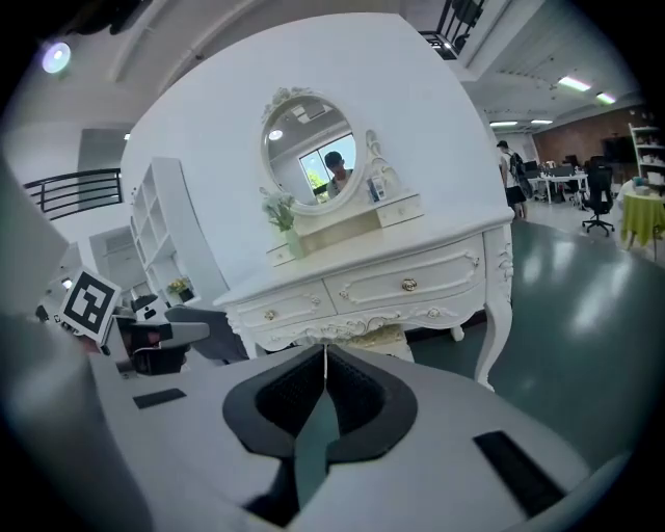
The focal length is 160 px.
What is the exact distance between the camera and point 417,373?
6.4cm

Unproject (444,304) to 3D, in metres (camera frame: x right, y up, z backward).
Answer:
(0.265, -0.089, -0.317)

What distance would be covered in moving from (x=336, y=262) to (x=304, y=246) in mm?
307

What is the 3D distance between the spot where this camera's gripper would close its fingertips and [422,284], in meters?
0.30

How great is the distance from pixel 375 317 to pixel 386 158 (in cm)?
63.1

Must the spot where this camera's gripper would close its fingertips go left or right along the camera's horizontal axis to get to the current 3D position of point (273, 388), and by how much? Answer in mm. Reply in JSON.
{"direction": "left", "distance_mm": 19}

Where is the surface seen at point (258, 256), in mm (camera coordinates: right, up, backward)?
(-434, 65, -888)

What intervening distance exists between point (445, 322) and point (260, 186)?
945 millimetres

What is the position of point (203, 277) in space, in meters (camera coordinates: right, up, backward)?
(-0.888, -0.076, -0.916)

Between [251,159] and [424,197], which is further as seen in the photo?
[251,159]

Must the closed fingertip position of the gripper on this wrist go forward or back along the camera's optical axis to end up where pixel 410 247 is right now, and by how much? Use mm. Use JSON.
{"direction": "forward", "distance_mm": 187}

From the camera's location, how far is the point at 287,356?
0.278 ft

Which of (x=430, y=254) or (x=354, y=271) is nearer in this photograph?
(x=430, y=254)

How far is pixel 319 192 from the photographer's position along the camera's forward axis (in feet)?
2.34

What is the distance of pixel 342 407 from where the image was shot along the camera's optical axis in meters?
0.08

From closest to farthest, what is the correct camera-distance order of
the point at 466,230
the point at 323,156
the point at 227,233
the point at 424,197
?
the point at 466,230, the point at 424,197, the point at 323,156, the point at 227,233

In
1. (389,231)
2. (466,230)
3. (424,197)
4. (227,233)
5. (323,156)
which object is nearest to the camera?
(466,230)

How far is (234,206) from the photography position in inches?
32.43

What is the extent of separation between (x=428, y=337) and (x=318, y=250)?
0.85m

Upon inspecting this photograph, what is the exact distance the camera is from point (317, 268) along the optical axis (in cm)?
39.6

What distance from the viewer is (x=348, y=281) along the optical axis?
0.38 metres

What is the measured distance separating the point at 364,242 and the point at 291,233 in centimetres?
29.5

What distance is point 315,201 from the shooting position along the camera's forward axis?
0.73 m

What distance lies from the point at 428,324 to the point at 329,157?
76.7cm

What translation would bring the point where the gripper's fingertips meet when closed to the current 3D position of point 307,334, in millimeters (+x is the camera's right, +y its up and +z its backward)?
(-68, -159, -365)

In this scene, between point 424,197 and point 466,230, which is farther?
point 424,197

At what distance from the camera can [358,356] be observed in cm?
8.6
